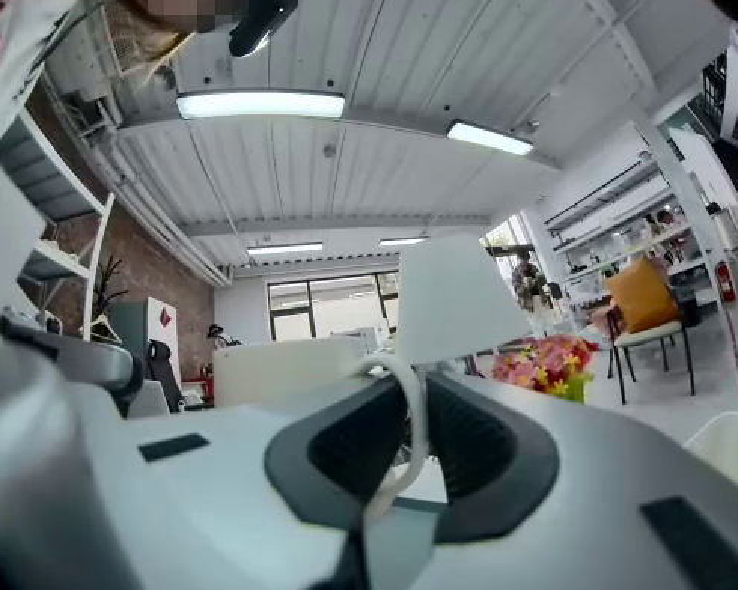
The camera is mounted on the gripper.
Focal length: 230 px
Which is the more distant of the point at 484,167 and the point at 353,212? Return JSON.
=> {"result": "point at 353,212"}
Depth estimate for the point at 375,277, please. (in feet) Return JSON.
=> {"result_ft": 18.2}
I need the depth offset of the point at 395,229 relative to the point at 541,142, please. (in feet) Return JSON.
=> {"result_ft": 7.0}
Measure how far the point at 395,229 and the point at 485,109 are from each other. (in feet) Return JSON.
=> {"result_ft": 9.0}
Determine whether the point at 407,202 or the point at 485,109 is closer to the camera. Return JSON.
=> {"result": "point at 485,109"}
What distance is there between the point at 353,212 and the point at 484,167? (in feet) Return JSON.
=> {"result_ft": 7.0}
how far is the point at 407,202 from the point at 541,142 in real life
(in feet) Return JSON.
=> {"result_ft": 7.4}
